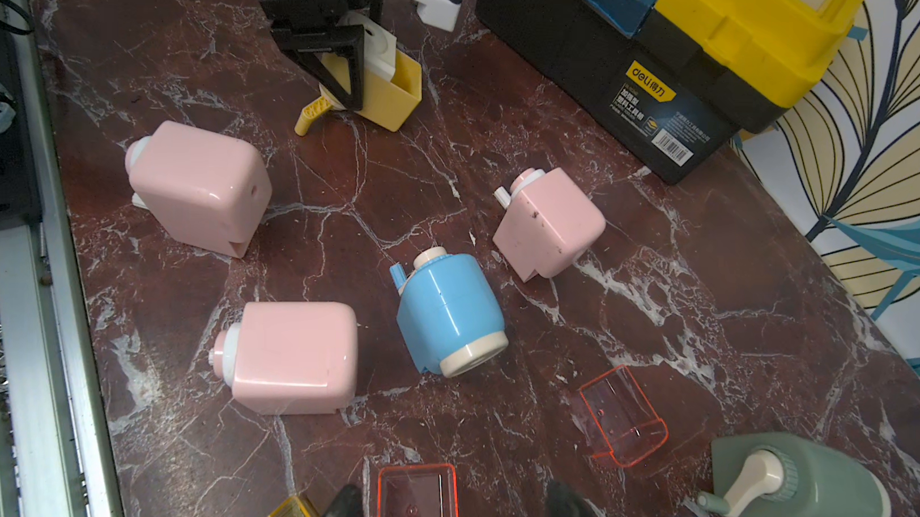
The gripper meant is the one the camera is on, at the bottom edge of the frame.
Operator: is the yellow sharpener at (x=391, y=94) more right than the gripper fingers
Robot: nope
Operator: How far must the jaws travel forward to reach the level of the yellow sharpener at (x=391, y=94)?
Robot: 328 mm
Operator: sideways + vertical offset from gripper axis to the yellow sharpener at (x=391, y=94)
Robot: left 61 mm, up 77 mm
